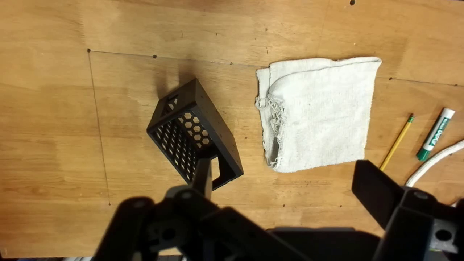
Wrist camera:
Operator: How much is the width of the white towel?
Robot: about 8.5 in
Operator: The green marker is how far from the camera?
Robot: about 21.1 in
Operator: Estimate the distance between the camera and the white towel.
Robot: about 19.4 in
